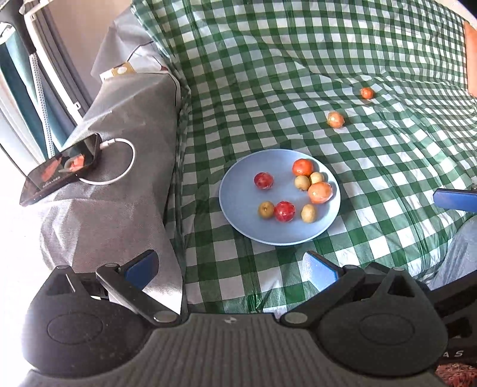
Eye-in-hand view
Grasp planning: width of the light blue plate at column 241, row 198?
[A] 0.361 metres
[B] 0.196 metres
B
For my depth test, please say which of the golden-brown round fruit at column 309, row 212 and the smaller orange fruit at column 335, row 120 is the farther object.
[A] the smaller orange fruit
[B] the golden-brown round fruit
A
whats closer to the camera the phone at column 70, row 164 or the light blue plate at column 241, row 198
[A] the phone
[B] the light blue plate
A
